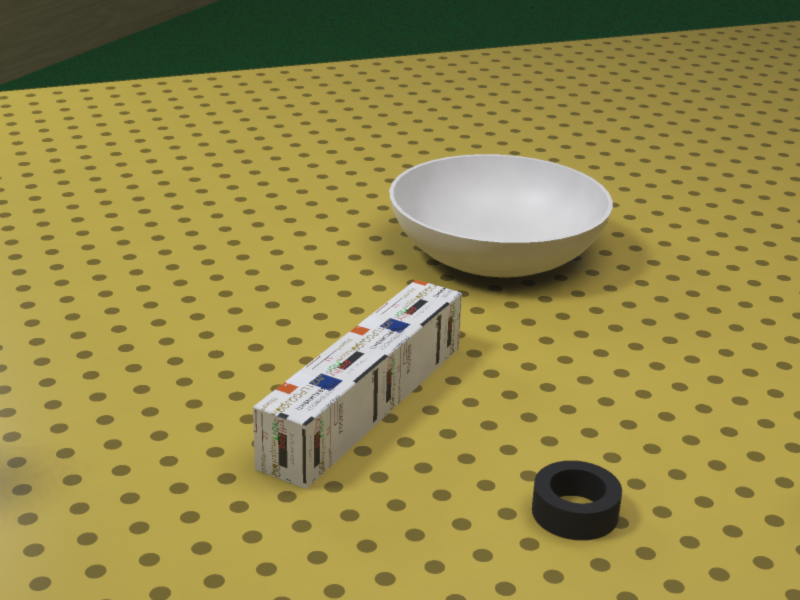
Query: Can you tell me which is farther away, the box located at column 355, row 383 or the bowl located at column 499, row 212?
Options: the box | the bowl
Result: the bowl
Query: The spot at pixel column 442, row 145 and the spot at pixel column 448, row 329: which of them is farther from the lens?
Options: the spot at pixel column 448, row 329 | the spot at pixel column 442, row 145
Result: the spot at pixel column 442, row 145
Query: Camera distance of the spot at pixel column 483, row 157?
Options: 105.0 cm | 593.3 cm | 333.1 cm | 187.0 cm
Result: 105.0 cm
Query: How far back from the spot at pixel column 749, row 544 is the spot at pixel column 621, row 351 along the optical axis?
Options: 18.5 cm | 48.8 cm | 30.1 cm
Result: 18.5 cm
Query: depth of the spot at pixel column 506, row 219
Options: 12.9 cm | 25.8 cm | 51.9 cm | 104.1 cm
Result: 104.1 cm
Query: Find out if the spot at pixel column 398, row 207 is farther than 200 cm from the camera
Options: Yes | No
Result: No
